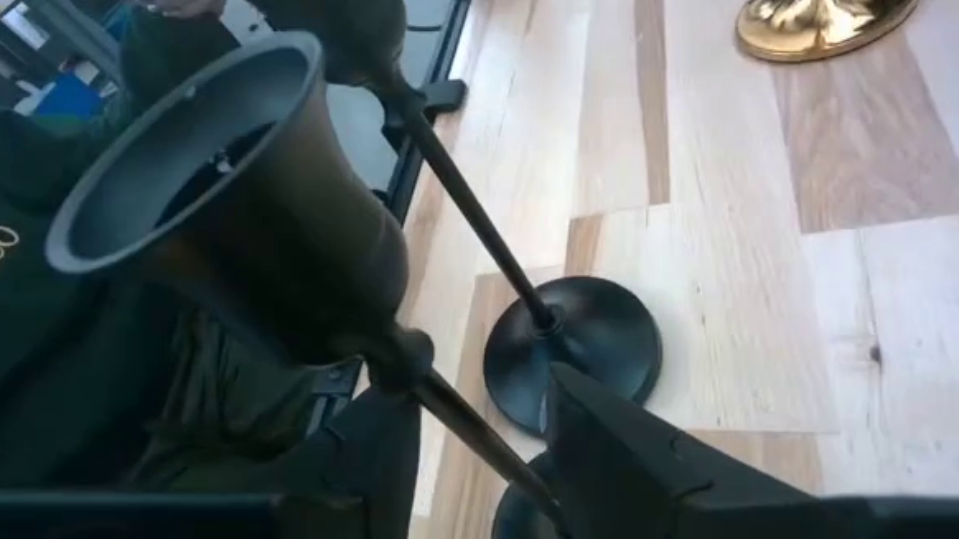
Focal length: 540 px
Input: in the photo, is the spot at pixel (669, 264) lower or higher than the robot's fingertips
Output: Higher.
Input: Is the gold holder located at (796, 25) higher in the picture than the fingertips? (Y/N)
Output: Y.
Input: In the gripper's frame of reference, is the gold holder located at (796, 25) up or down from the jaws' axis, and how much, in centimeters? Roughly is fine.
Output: Up 8 cm.
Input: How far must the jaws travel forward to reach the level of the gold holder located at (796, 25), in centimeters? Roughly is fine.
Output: ~16 cm.
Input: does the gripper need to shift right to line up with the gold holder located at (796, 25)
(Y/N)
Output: Y.
